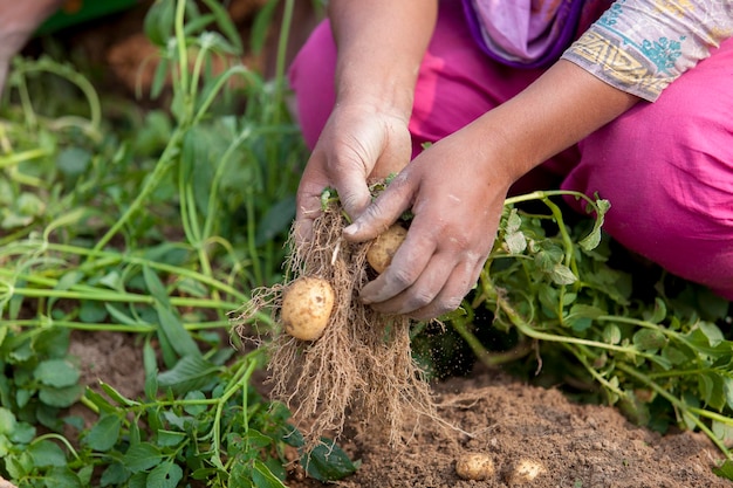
The breadth of the potato at column 307, row 308 is about 4.2 centimeters.
